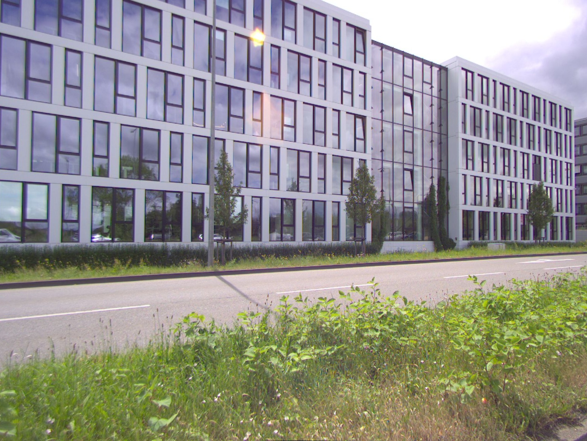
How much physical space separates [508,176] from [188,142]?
36087 mm

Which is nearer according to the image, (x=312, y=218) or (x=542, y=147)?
(x=312, y=218)

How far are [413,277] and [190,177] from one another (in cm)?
1662

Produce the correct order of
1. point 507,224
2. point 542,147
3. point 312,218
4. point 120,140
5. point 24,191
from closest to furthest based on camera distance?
point 24,191
point 120,140
point 312,218
point 507,224
point 542,147

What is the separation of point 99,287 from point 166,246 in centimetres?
1313

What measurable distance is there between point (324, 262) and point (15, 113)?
17.2m

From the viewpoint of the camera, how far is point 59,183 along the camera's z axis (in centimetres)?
1945

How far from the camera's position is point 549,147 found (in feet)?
150

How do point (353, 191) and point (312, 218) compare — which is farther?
point (312, 218)

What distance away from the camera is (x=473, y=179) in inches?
1483

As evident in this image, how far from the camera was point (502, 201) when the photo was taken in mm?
40052

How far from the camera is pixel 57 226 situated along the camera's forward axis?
19.3 m

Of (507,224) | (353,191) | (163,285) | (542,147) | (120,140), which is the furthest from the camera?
(542,147)

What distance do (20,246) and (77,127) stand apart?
6.61 meters

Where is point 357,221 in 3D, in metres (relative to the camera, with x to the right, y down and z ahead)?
(4.21, 0.06, 23.69)

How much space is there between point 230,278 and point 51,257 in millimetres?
13272

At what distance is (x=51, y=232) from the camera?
63.0ft

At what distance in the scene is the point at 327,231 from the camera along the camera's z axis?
2787 centimetres

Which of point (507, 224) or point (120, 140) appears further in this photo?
point (507, 224)

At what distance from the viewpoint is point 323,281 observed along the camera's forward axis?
9.45 metres

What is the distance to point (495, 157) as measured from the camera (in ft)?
130

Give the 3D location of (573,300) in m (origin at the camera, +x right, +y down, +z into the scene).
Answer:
(3.96, 1.08, 5.00)

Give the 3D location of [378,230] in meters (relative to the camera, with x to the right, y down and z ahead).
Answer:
(7.60, 0.84, 32.02)
